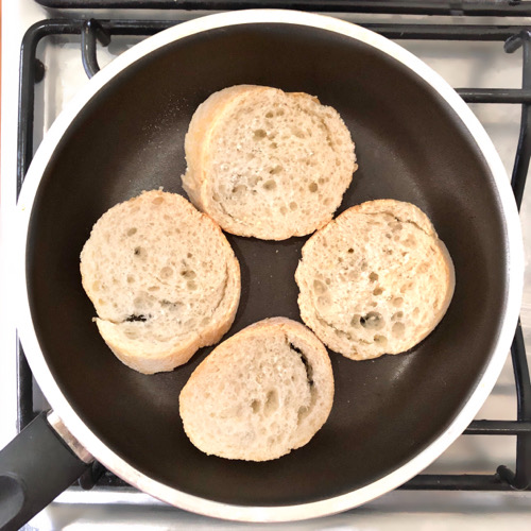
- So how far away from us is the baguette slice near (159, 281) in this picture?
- That's 37.8 cm.
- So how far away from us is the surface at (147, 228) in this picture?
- That's 37.7 cm.
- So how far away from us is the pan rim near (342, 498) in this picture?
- That's 35.3 cm.
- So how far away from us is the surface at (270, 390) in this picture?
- That's 37.6 cm.
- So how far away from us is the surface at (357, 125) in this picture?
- That's 40.5 cm.
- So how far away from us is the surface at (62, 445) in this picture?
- That's 34.6 cm.
